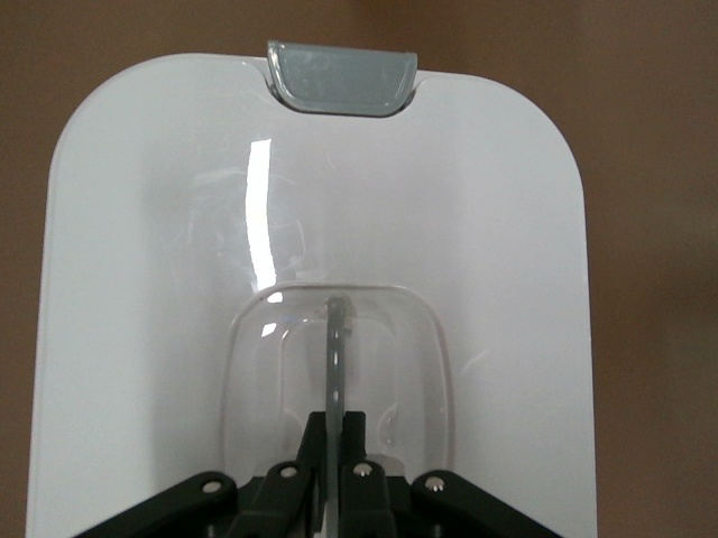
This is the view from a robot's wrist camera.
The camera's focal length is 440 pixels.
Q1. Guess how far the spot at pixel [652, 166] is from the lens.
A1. 44.2 cm.

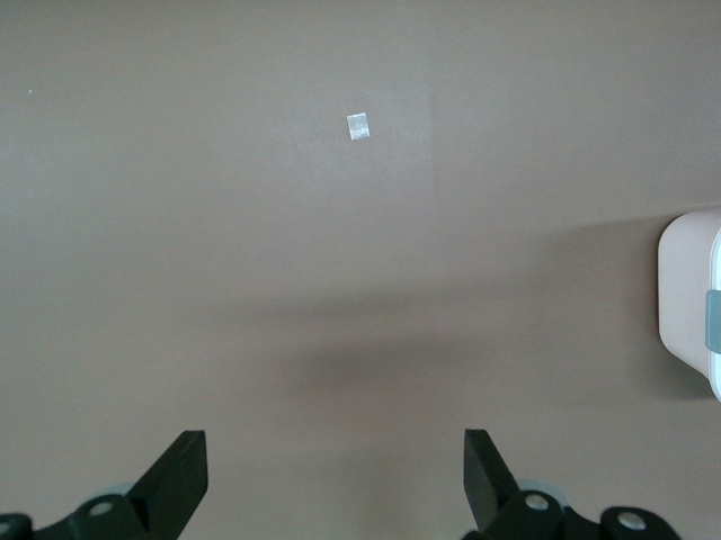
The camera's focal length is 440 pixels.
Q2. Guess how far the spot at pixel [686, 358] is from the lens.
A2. 50.9 cm.

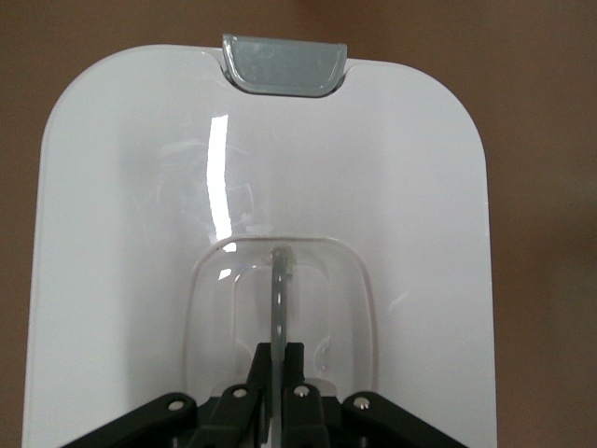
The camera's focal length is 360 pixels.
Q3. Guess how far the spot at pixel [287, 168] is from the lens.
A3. 19.2 cm.

